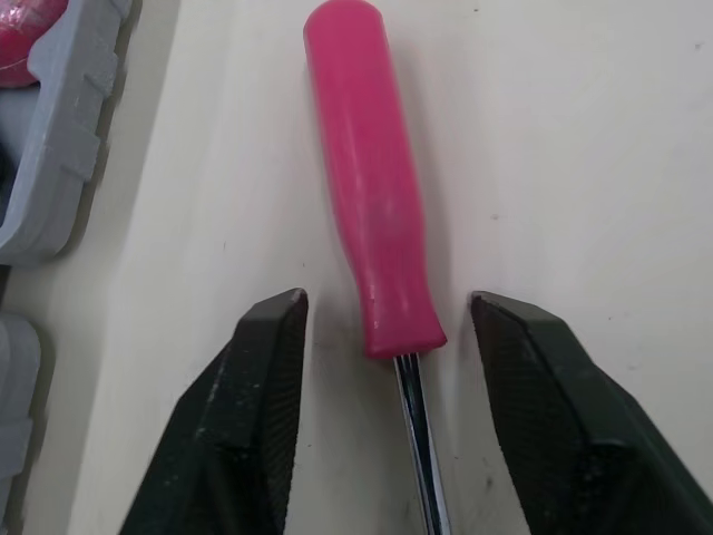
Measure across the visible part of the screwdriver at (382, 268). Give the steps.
Actual span ≈ 1.6 cm
Opposite edges: (353, 274), (425, 261)
Span in pixels = √((425 - 353)² + (274 - 261)²) = 73 px
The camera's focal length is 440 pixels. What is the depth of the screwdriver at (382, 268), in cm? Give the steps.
Depth = focal length · actual span / span in pixels = 440 · 1.6 / 73 = 9.6 cm
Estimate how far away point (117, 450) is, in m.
0.11
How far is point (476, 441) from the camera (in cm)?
9.9
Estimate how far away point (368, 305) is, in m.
0.09
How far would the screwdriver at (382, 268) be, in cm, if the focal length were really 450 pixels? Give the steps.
Depth = focal length · actual span / span in pixels = 450 · 1.6 / 73 = 9.9 cm
